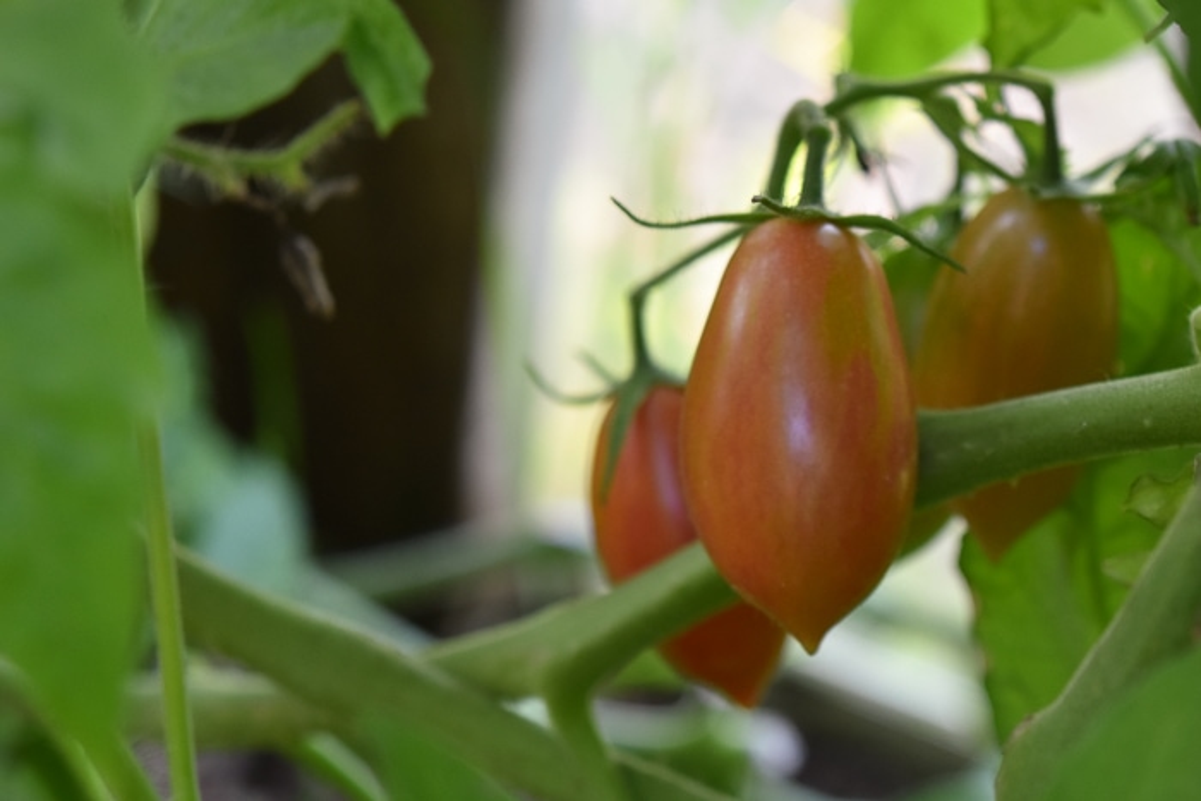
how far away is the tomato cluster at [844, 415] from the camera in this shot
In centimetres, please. 24.5 centimetres
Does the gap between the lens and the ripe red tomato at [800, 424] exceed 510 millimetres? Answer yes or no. No
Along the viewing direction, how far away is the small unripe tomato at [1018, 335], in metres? 0.278 metres
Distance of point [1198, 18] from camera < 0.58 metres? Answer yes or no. Yes
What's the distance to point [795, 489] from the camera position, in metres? 0.246 metres
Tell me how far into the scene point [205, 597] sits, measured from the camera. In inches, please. 11.7 inches
